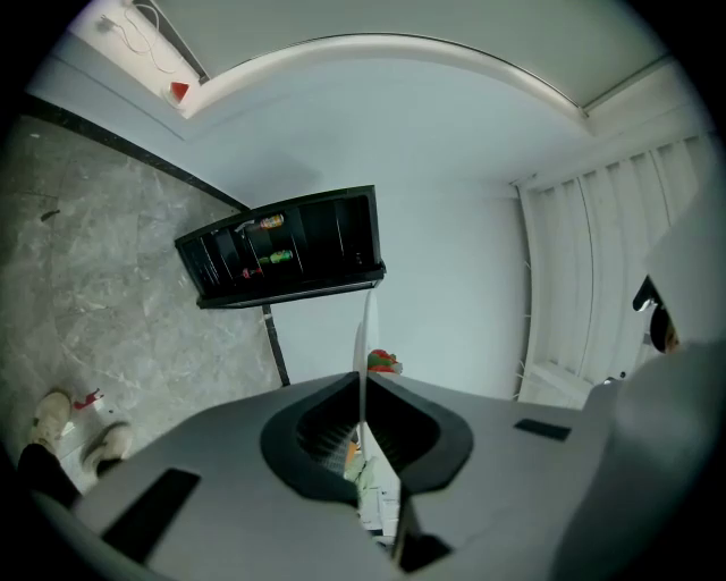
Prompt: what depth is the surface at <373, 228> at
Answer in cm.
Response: approx. 69.9 centimetres

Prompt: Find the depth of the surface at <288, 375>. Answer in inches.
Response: approx. 59.6 inches

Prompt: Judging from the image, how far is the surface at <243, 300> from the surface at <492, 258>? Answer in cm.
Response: approx. 196.8 centimetres

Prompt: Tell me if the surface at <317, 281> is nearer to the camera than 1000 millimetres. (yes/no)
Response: yes

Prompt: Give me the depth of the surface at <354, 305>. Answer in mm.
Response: approx. 1437 millimetres

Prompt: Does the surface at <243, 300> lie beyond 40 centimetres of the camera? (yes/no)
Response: yes

